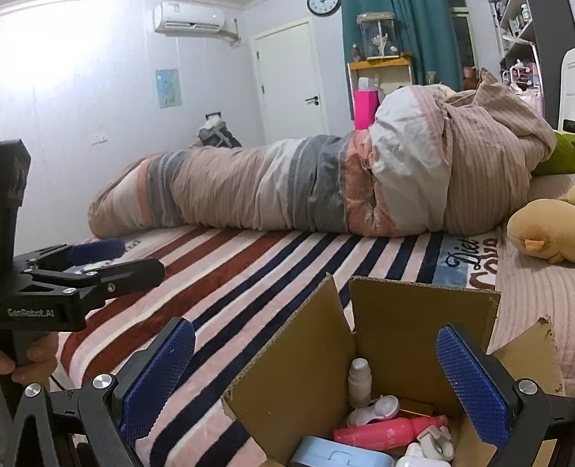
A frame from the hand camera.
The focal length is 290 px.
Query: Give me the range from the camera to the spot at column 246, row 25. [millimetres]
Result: 3091 millimeters.
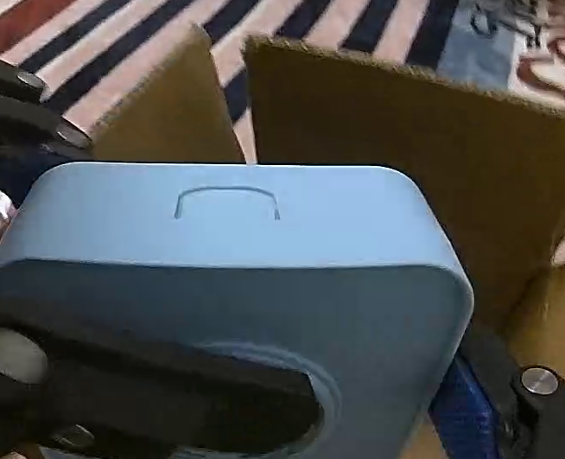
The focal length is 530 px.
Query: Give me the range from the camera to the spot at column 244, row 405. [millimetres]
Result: 75 millimeters.
